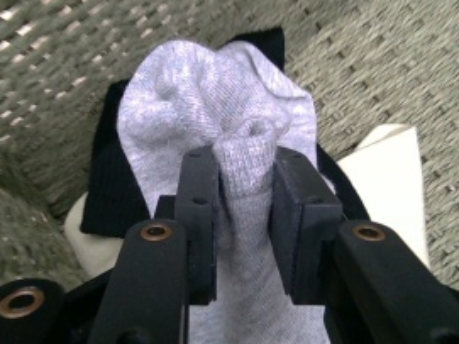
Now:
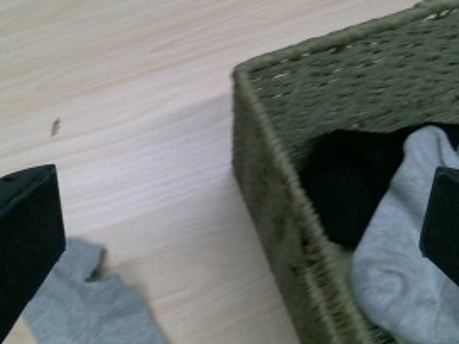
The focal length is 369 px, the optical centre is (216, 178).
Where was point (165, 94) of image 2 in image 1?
out of view
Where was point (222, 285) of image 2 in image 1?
hidden
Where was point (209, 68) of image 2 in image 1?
out of view
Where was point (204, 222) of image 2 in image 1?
out of view
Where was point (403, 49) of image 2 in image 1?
out of view
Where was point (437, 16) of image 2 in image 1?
out of view
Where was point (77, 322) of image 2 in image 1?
out of view
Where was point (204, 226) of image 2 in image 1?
out of view
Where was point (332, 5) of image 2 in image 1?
out of view
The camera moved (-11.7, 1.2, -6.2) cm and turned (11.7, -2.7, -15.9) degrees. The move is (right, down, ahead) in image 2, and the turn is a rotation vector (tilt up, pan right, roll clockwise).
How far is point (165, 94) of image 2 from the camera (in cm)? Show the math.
Match in image 1: out of view, so can't triangulate
Depth: about 30.0 cm
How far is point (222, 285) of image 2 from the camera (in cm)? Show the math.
Match in image 1: hidden, so can't triangulate
Depth: about 25.3 cm
